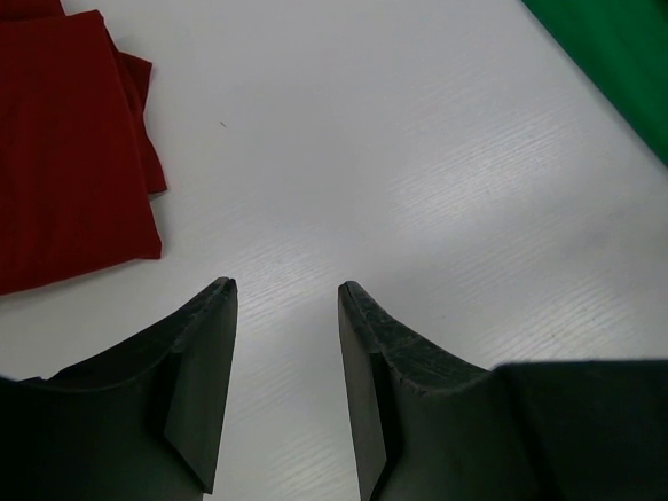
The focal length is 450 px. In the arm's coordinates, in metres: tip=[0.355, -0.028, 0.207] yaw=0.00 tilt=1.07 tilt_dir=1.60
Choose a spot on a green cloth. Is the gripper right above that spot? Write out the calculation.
Green cloth: pixel (603, 5)
Going straight down, the gripper lands at: (311, 305)
Gap right in the picture: about 0.237 m
Gap up in the picture: about 0.233 m
Picture right, in the arm's axes = (cos(yaw), sin(yaw)) = (cos(0.00), sin(0.00)) = (1.000, 0.000)
Picture up, in the arm's axes = (-sin(yaw), cos(yaw)) = (0.000, 1.000)
Move = gap right * picture right + gap up * picture up = 0.237 * (1.000, 0.000) + 0.233 * (0.000, 1.000) = (0.237, 0.233) m
Goal = tip + move = (0.355, -0.028) + (0.237, 0.233) = (0.592, 0.205) m
Distance to move = sqrt(0.237^2 + 0.233^2) = 0.332 m
Lined up (within 0.02 m)? 0.332 >= 0.02, so no
